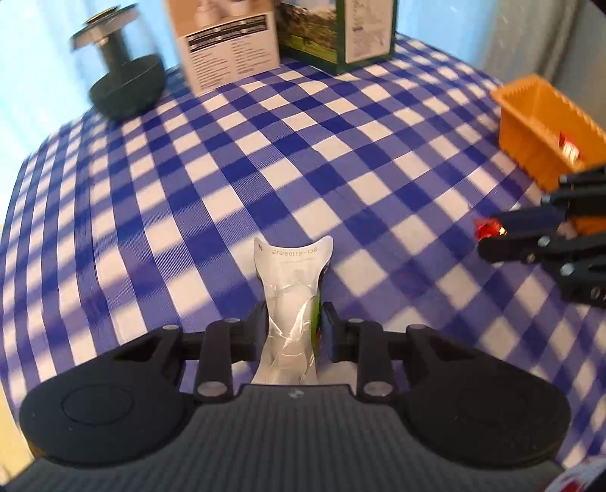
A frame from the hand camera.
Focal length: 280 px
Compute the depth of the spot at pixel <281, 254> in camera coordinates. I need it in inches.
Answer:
roughly 6.5 inches
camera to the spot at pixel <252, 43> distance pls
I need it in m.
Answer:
roughly 0.311 meters
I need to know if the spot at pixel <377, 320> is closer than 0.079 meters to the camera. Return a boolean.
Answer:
false
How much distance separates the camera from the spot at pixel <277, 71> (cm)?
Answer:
roughly 35.0 centimeters
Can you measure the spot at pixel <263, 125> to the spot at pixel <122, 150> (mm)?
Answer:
roughly 178 millimeters
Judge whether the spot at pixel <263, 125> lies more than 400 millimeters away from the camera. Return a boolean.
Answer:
false
